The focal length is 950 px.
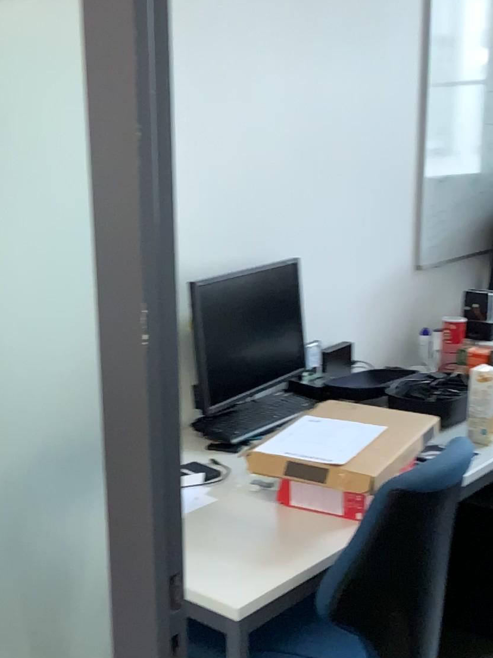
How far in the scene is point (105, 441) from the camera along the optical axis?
105 cm

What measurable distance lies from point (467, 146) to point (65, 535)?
3.11 metres

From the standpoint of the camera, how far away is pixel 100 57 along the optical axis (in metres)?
0.96

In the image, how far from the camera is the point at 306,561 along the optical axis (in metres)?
1.90

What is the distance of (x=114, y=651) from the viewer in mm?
1115

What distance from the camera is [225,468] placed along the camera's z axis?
2.23 m

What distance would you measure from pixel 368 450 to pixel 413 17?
199 cm

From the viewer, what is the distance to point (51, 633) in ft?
4.02

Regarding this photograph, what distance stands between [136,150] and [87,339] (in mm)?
211

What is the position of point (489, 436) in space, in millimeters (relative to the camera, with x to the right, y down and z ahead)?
(560, 250, 2217)

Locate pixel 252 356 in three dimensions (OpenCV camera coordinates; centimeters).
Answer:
(2, 8, 272)

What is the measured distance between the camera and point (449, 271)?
156 inches

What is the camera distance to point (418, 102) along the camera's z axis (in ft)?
11.7

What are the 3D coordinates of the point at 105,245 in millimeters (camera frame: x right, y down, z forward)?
(-149, -89, 999)

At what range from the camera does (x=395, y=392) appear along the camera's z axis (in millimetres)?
2809
